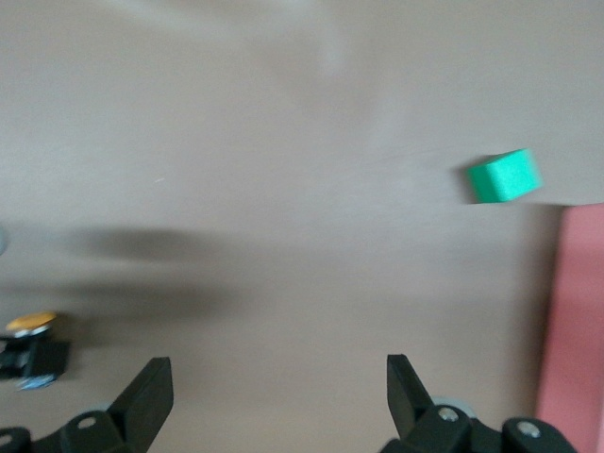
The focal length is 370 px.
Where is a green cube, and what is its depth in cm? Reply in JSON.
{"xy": [508, 175], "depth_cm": 41.7}
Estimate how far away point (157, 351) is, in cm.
43.5
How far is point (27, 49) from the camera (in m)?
0.40
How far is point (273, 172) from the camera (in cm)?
43.9
